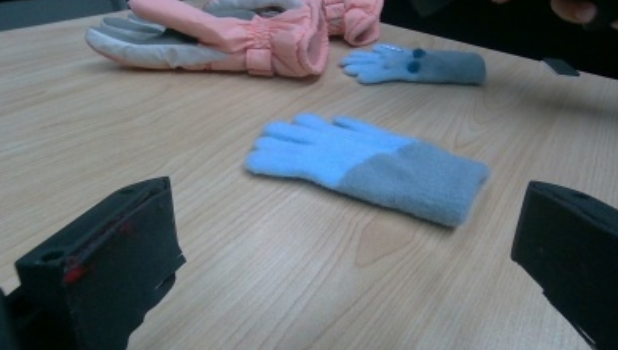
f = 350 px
**Can you tell how far the point at column 360, row 228 is from the camera?**
17.4 cm.

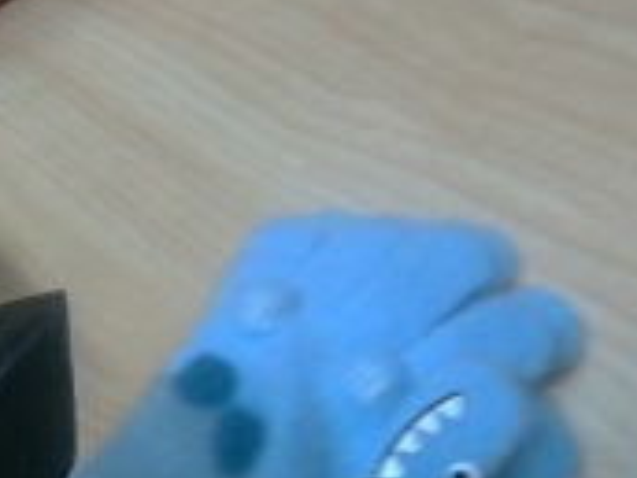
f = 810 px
**Can you tell how far the point at column 275, row 50 is from the camera?**
26.9 cm.

